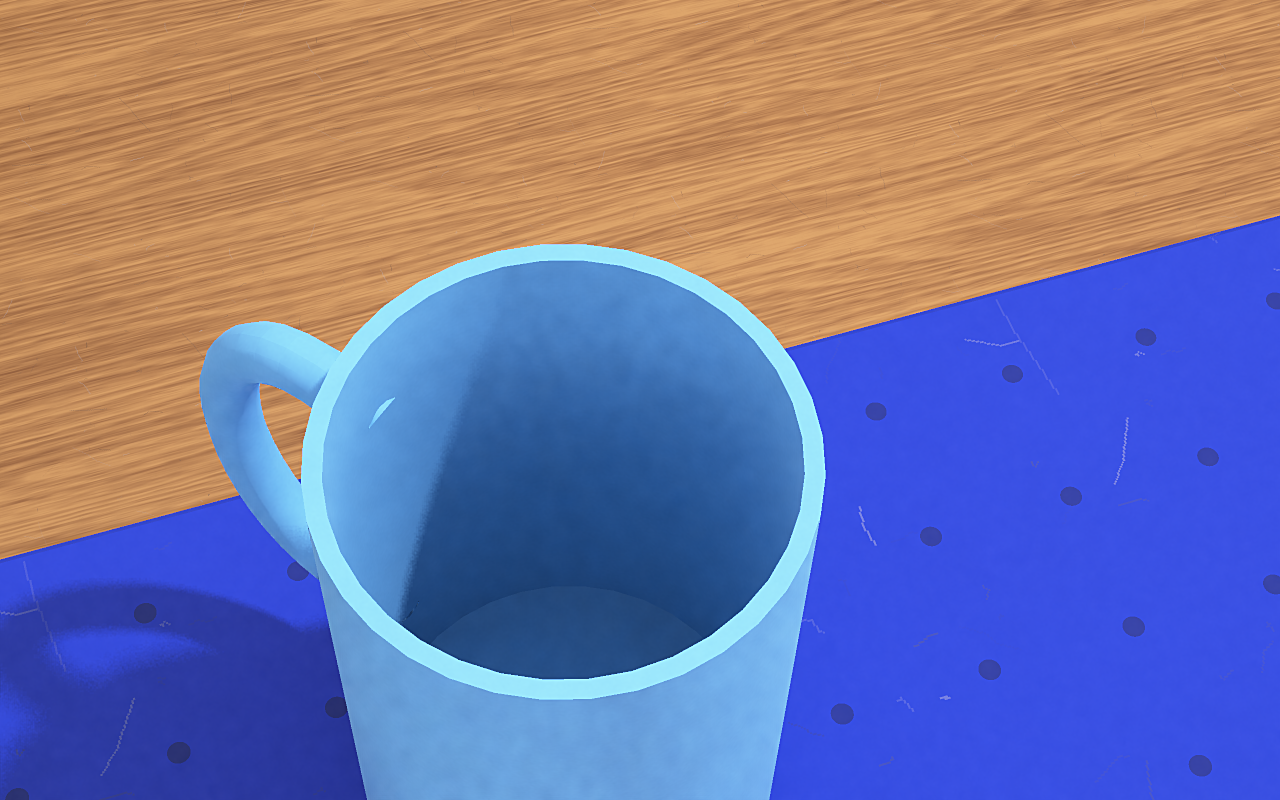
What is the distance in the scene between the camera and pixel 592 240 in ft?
5.184

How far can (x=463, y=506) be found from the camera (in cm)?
41.0

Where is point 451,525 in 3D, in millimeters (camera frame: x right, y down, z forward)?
(-33, 22, 413)

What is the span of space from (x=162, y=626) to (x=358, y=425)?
0.363 feet

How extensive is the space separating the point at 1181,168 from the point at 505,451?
4.253 ft

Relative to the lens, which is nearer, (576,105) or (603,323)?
(603,323)

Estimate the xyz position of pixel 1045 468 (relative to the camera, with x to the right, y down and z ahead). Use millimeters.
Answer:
(82, 14, 469)

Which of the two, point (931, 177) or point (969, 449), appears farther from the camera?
point (931, 177)

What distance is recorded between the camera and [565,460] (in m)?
0.407

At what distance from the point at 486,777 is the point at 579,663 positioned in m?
0.096

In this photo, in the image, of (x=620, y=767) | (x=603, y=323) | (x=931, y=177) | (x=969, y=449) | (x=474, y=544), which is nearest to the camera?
(x=620, y=767)

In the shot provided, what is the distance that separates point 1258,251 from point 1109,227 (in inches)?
43.94

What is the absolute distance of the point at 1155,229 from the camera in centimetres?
159.4

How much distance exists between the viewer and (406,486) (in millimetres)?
388

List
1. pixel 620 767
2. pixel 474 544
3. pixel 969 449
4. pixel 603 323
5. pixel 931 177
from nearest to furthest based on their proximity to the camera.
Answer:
pixel 620 767
pixel 603 323
pixel 474 544
pixel 969 449
pixel 931 177

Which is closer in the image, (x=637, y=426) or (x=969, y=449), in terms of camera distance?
(x=637, y=426)

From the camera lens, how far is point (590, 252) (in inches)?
13.98

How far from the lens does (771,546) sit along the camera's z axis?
0.381 meters

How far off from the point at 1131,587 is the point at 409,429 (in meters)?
0.159

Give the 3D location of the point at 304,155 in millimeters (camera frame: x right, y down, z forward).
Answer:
(-233, -170, 1612)

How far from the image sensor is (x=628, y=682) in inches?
12.53

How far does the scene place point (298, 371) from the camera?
1.186ft

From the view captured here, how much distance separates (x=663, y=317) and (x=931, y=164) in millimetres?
1282
